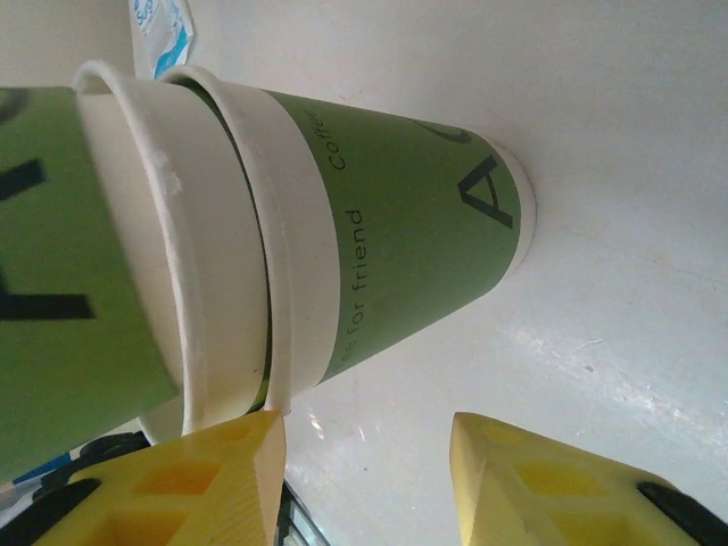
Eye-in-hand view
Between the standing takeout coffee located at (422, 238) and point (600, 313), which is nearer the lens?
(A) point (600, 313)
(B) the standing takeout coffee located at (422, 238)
B

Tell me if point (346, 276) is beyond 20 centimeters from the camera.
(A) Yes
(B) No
B

